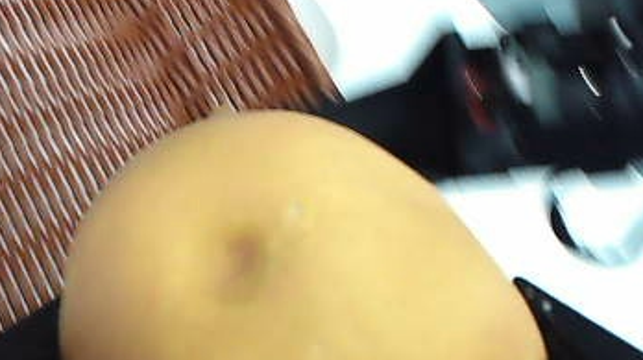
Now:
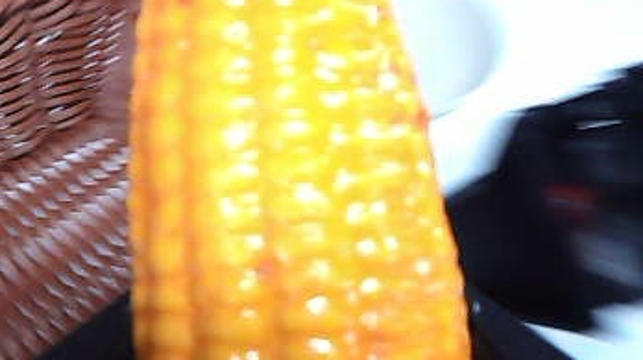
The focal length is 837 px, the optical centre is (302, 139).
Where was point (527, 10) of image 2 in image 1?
[360, 41]
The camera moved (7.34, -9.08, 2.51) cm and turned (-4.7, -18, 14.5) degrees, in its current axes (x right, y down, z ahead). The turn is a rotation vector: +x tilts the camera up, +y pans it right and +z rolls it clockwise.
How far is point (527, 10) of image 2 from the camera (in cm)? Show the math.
In image 1: (360, 41)
Lens distortion: small
With the camera's turn undone = (360, 41) rotated by (4.7, 18, -14.5) degrees = (600, -86)
Shift in y = -86 - 10 = -96 px
Pixels from centre = -86 - 139 = -225 px
Depth = (focal length × move down - pixels from centre × move ahead) / shift = (837 × (-9.08) - (-225) × 2.51) / (-96) = (-7599.96 - (-564.75)) / (-96) = -7035.21 / (-96) = 73.3 cm
